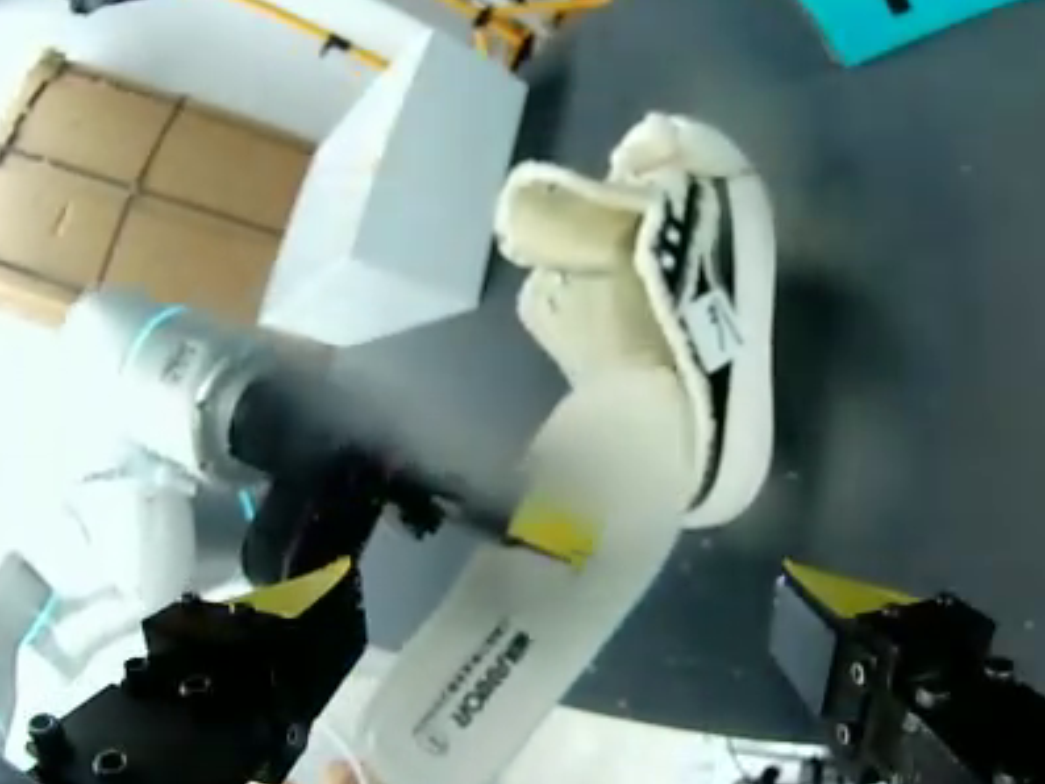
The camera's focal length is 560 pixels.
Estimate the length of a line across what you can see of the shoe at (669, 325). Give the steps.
Real span ≈ 12.6 cm
Opposite edges: (561, 367), (773, 286)
Span in pixels = √((773 - 561)² + (367 - 286)²) = 227 px
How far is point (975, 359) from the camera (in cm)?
20.9
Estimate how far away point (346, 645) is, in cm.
10.0
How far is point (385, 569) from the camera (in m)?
0.552
